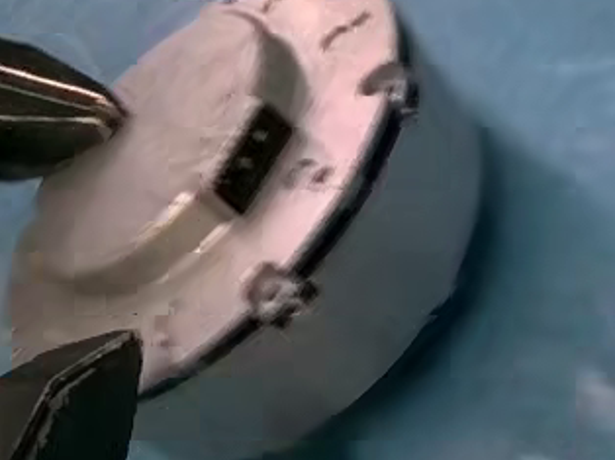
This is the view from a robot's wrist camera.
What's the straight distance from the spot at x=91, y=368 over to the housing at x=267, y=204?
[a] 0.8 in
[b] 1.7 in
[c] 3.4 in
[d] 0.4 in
[b] 1.7 in
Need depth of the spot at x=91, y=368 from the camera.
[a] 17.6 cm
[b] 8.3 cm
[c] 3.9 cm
[b] 8.3 cm
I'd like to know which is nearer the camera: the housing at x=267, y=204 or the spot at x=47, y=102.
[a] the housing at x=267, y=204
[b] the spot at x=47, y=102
[a] the housing at x=267, y=204
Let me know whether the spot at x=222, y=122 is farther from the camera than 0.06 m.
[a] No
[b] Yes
[b] Yes
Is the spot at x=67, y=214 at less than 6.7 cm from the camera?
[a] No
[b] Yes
[a] No
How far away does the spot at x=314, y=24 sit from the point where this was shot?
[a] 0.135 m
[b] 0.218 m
[a] 0.135 m
